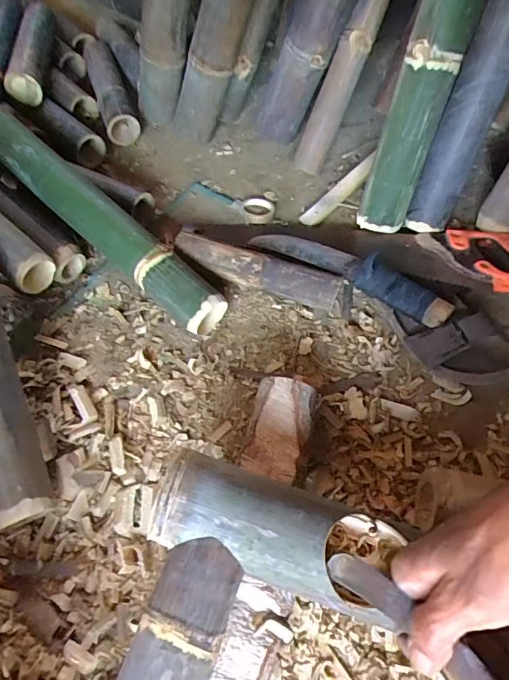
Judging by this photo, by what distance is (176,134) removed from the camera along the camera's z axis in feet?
2.652

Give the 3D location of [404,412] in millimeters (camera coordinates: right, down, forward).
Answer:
(181, 88, 540)

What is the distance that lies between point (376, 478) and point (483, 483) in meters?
0.108

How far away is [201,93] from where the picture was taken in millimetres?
724

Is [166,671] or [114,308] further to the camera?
[114,308]

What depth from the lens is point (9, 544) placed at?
0.463 metres

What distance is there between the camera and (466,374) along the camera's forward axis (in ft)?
1.765

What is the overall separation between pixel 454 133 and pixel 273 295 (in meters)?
0.325

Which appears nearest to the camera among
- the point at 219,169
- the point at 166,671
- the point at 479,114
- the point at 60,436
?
the point at 166,671

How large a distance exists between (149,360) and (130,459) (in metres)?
0.132

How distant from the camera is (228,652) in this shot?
0.374m

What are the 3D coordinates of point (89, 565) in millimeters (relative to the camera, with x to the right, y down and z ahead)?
(-169, 230, 457)

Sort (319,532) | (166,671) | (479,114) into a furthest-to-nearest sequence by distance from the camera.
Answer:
(479,114) > (319,532) > (166,671)

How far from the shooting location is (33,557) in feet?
1.501

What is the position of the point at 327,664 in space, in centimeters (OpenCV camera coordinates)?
(6.7, 29.7, 41.0)

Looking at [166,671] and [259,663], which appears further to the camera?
[259,663]

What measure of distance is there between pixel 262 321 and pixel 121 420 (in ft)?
0.738

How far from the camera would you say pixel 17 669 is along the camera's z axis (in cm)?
40.5

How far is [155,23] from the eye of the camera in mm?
685

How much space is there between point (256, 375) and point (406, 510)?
23.1 centimetres

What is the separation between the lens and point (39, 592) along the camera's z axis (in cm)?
44.1

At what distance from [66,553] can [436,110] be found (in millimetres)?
687

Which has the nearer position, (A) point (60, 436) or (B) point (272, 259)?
(A) point (60, 436)
